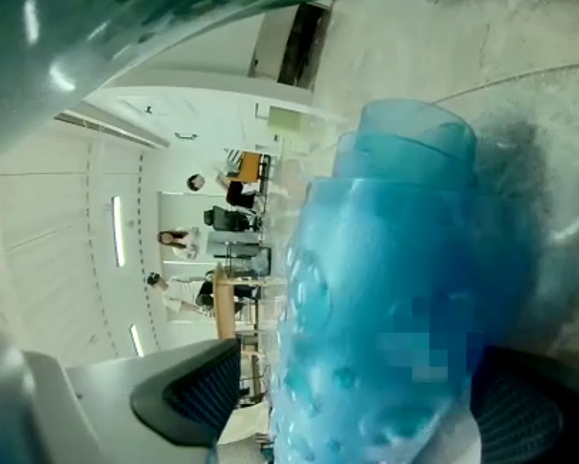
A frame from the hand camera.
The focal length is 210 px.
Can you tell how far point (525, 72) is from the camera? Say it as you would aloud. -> five centimetres
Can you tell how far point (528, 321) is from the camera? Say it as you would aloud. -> five centimetres
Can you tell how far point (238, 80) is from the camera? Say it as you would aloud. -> fifty-three centimetres
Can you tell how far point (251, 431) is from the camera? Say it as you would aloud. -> one hundred thirty-seven centimetres
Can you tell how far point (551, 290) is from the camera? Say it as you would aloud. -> four centimetres
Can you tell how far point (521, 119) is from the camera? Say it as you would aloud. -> five centimetres
